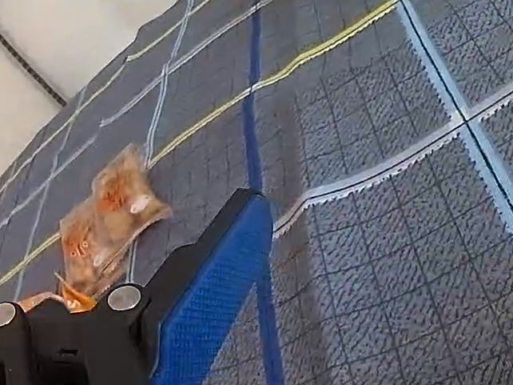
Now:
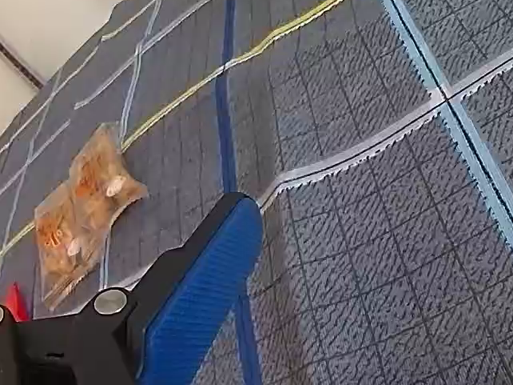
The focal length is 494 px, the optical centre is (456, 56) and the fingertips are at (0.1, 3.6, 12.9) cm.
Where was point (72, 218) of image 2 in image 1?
[97, 231]
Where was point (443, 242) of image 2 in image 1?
[461, 254]
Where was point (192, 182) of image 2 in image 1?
[219, 198]
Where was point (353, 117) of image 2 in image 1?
[377, 137]
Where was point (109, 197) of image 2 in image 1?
[133, 213]
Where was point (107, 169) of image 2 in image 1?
[132, 185]
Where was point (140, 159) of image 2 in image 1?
[167, 176]
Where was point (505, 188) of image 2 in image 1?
out of view
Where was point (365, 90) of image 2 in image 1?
[388, 112]
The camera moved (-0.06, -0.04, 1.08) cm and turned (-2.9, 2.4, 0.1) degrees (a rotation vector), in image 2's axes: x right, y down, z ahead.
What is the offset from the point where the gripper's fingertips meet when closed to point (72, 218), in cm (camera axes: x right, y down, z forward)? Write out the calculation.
Same point in image 1: (97, 231)
Lens distortion: too large to triangulate
Estimated depth ≈ 20.4 cm
Right of the camera ≈ -21.7 cm
Down from the camera ≈ 9.1 cm
From the fingertips = (right, down, depth) − fingertips = (-21.7, 9.1, 20.4) − (0.1, 3.6, 12.9) = (-21.8, 5.5, 7.5) cm
Would the fingertips close on that exact spot? no
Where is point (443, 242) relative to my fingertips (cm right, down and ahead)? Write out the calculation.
Same point in image 1: (461, 254)
Lens distortion: large, but it has little effect on this depth
Without the rotation = (461, 254) rotated by (2.9, -2.4, -0.1) degrees = (441, 226)
Parallax in y = 226 − 242 = -16 px
Pixels from centre = 226 − 56 = 170 px
Depth = (focal length × move down − pixels from centre × move ahead) ÷ parallax = (494 × (-0.04) − 170 × 1.08) ÷ (-16) = (-19.76 − 183.6) ÷ (-16) = -203.36 ÷ (-16) = 12.7 cm
Right of the camera ≈ -0.3 cm
Down from the camera ≈ 5.1 cm
From the fingertips = (right, down, depth) − fingertips = (-0.3, 5.1, 12.7) − (0.1, 3.6, 12.9) = (-0.4, 1.5, -0.2) cm
Would the fingertips close on that exact spot? maybe
